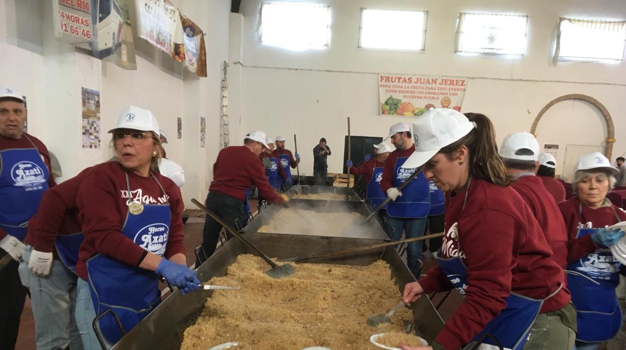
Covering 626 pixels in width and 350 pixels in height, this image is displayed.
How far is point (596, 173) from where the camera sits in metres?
1.92

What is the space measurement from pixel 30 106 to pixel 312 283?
328 centimetres

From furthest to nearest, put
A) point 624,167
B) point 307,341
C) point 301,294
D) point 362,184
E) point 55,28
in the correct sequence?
point 624,167, point 362,184, point 55,28, point 301,294, point 307,341

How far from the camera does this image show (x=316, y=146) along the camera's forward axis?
10656 mm

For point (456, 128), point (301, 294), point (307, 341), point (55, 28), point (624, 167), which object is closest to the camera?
point (456, 128)

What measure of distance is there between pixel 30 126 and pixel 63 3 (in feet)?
4.03

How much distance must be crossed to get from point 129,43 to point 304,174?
7.63 meters

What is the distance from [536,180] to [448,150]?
72 centimetres

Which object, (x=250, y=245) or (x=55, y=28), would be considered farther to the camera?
(x=55, y=28)

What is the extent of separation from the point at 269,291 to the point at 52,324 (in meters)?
1.26

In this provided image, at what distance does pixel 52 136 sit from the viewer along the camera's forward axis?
357 cm

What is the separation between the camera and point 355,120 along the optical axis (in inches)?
439

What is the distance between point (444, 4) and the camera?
416 inches

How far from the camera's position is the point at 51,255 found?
5.90ft

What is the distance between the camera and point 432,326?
5.33 feet

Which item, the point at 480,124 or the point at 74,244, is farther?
the point at 74,244

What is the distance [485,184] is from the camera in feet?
3.75

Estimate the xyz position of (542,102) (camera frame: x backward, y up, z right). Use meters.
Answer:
(-10.82, 2.30, 7.29)

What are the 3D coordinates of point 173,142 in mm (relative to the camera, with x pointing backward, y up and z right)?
(-7043, 679, -2888)

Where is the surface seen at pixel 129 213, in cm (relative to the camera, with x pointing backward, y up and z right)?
(-155, -17, -83)

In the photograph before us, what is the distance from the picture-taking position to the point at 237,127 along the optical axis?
36.0 feet

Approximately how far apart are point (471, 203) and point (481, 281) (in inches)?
9.8

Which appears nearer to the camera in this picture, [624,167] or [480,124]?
[480,124]
